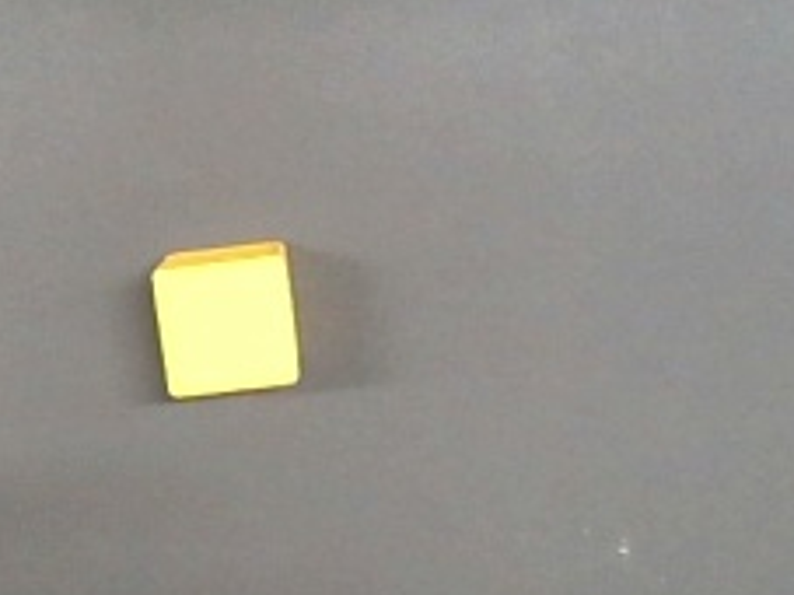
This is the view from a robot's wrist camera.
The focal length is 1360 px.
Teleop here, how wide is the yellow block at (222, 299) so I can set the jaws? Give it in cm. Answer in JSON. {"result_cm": 5}
